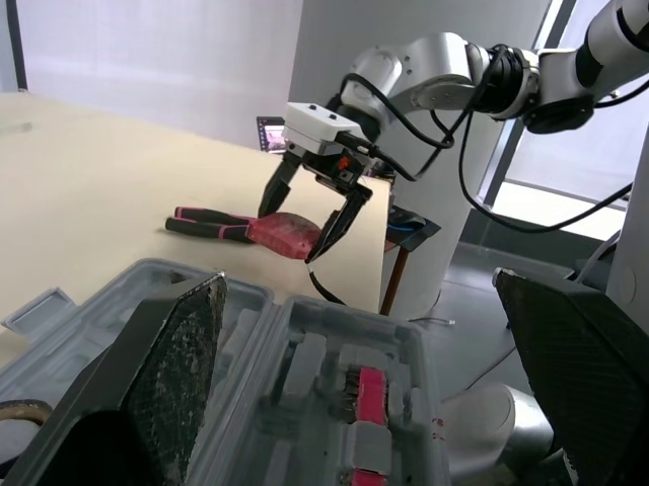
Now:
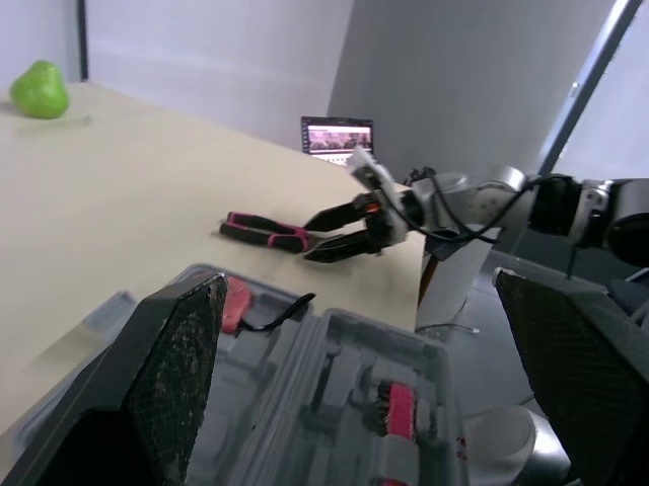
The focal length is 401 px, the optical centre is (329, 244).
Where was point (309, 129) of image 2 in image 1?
[266, 129]
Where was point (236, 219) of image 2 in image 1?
[184, 213]
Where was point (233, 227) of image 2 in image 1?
[181, 221]
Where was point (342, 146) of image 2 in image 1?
hidden
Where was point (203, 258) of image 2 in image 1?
[149, 254]
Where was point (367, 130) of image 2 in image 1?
hidden
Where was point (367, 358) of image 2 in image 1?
[334, 345]
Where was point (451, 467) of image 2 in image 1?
[429, 448]
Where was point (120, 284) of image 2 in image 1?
[52, 282]
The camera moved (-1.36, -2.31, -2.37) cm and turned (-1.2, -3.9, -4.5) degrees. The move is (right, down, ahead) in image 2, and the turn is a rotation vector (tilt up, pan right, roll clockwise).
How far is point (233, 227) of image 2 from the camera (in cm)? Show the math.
In image 1: (181, 221)
Lens distortion: small
Without the rotation = (181, 221) rotated by (1.2, 3.9, 4.5) degrees = (214, 203)
Parallax in y = 203 − 227 = -24 px
Pixels from centre = 203 − 244 = -41 px
Depth = (focal length × move down − pixels from centre × move ahead) / parallax = (401 × (-2.31) − (-41) × (-2.37)) / (-24) = (-926.31 − 97.17) / (-24) = -1023.48 / (-24) = 42.6 cm
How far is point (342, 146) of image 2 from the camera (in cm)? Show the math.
In image 1: hidden, so can't triangulate
Estimated depth ≈ 105.4 cm
